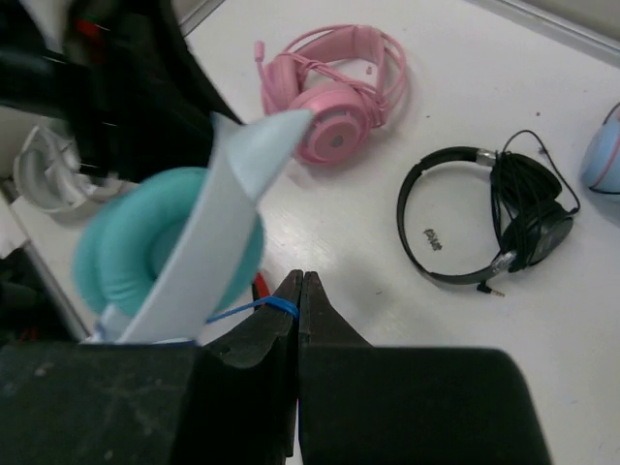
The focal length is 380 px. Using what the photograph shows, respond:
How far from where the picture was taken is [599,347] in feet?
1.20

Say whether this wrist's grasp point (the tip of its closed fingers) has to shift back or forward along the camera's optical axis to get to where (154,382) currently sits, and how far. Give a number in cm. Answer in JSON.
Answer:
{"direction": "back", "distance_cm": 11.7}

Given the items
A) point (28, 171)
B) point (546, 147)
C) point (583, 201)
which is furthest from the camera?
point (28, 171)

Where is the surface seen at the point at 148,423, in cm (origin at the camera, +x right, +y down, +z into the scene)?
(-1.3, 1.5, 3.0)

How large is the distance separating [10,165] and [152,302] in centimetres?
71.4

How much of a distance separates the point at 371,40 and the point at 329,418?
0.55 m

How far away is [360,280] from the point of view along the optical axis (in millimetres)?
442

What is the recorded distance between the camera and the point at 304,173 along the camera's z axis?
507 mm

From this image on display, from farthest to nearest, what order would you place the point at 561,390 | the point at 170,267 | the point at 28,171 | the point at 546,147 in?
the point at 28,171 → the point at 546,147 → the point at 561,390 → the point at 170,267

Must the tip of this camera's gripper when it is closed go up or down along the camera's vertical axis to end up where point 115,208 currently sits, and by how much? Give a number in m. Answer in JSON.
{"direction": "up", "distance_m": 0.029}

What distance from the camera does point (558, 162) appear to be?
17.09 inches

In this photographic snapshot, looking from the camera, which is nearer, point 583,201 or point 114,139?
point 114,139

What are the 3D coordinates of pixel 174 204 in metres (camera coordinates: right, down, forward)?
(-0.067, -0.012, 0.178)

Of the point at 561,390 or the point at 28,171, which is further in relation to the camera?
the point at 28,171

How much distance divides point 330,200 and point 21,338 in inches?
17.97

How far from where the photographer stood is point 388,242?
0.45m

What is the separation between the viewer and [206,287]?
0.17 metres

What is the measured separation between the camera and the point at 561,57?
1.565 feet

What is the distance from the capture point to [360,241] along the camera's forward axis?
18.02 inches

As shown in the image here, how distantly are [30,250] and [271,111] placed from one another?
1.430 feet

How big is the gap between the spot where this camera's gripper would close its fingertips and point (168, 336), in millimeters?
65

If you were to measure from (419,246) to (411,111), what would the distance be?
185mm

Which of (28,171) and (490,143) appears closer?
(490,143)

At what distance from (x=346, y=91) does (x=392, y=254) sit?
191 mm

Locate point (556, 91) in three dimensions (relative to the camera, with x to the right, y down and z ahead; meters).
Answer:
(0.293, -0.170, 0.463)

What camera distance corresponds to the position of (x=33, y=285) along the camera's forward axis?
1.760ft

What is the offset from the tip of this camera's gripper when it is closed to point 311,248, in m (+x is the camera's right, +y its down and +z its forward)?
(-0.003, 0.004, 0.320)
